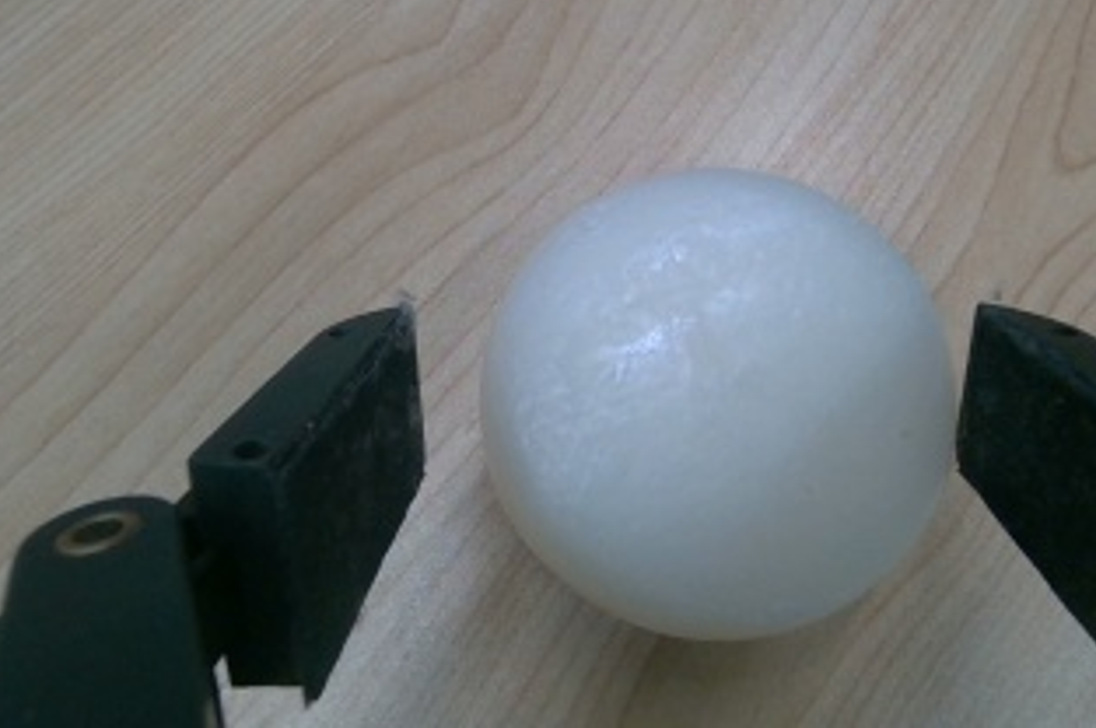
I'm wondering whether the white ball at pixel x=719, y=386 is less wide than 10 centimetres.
Yes.
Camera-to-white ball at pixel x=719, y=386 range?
Estimated at 9.5 centimetres.
